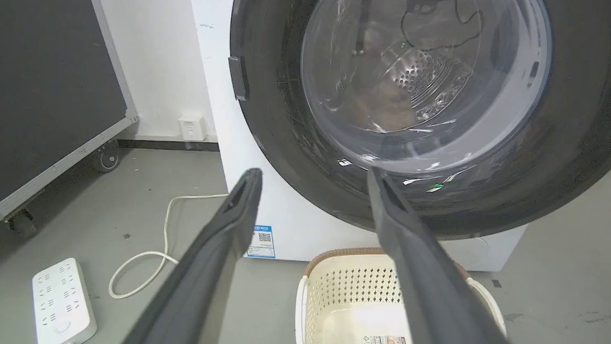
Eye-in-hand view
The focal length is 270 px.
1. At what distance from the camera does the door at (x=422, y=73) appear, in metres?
Somewhere near 0.406 m.
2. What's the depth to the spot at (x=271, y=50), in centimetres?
I'd say 37.1 cm.
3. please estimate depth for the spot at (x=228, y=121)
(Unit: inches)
Depth: 18.0 in.
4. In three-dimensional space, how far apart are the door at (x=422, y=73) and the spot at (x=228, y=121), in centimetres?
I'd say 32.9 cm.
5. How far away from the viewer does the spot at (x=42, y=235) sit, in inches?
About 31.8 in from the camera.
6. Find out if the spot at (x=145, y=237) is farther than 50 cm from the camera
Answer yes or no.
Yes.
